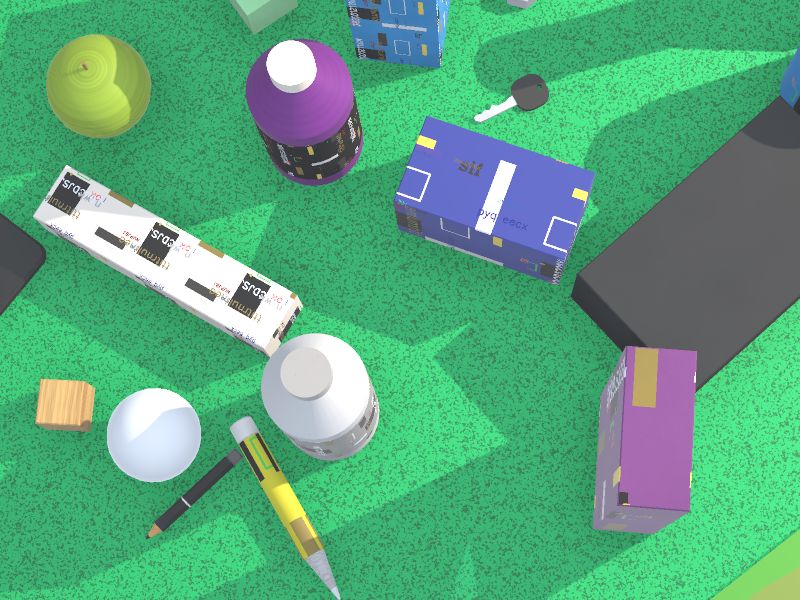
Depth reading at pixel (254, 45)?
108.3 cm or so.
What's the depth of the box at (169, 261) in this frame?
I'd estimate 101.0 cm.
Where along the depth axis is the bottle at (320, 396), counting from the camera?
Roughly 87.3 cm from the viewpoint.
